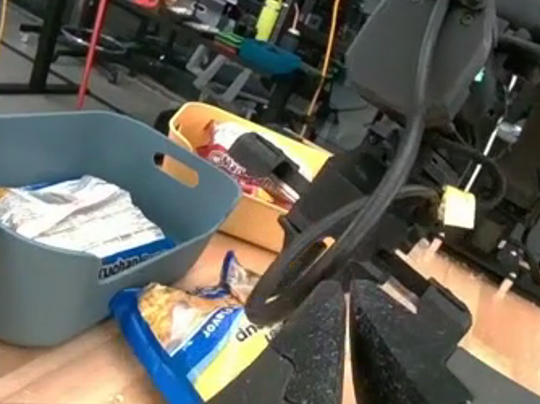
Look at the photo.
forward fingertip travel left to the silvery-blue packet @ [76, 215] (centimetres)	24.1
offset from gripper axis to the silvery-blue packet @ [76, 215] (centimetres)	16.2 to the left; 7.3 down
